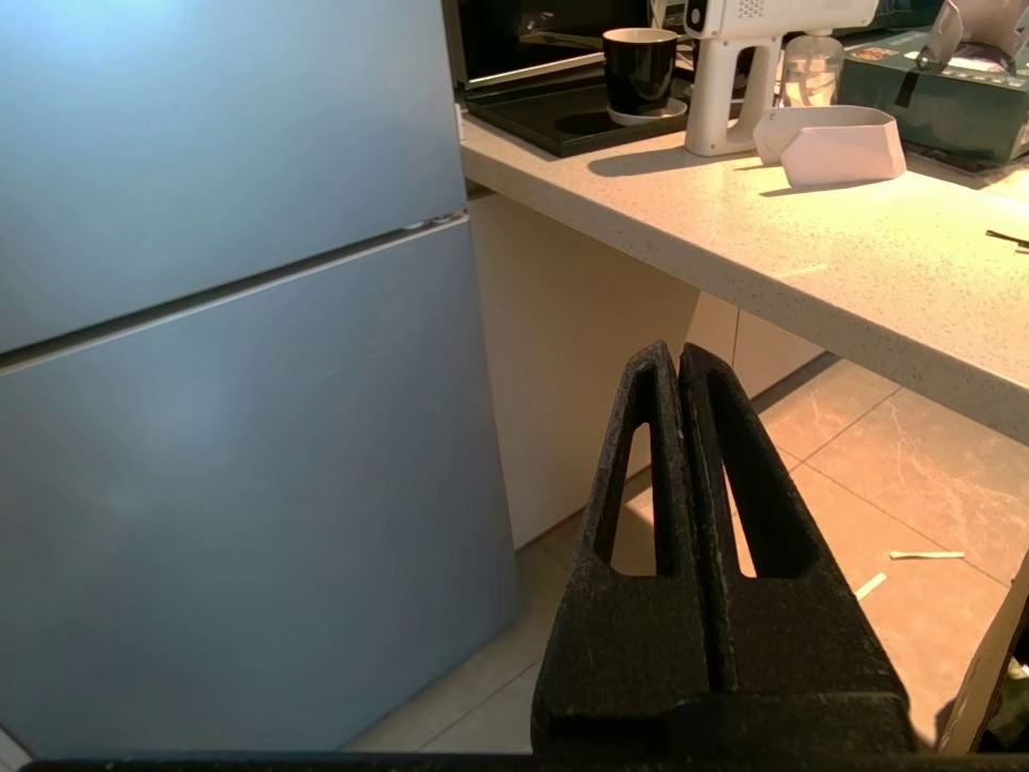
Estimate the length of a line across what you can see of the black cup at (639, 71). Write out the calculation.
Physical size: about 8.3 cm
Edge pixels: (605, 71), (672, 71)
Size in the image = 672 - 605 = 67 px
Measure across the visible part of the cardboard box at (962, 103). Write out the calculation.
Physical size: about 10.5 cm
Edge pixels: (956, 151), (969, 57)
Size in the image = sqrt((969 - 956)^2 + (151 - 57)^2) = 95 px
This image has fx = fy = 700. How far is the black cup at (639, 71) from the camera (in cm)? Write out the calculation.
Distance = focal length * physical size / size in the image = 700 * 8.3 / 67 = 86.7 cm
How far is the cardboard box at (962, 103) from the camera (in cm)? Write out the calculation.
Distance = focal length * physical size / size in the image = 700 * 10.5 / 95 = 77.4 cm
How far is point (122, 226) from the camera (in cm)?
58.4
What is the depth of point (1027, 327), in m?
0.513
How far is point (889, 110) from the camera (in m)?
0.797
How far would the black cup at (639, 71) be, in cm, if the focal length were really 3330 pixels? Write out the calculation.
Distance = focal length * physical size / size in the image = 3330 * 8.3 / 67 = 412.5 cm
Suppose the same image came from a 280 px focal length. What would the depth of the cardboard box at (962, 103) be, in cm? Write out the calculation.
Distance = focal length * physical size / size in the image = 280 * 10.5 / 95 = 30.9 cm
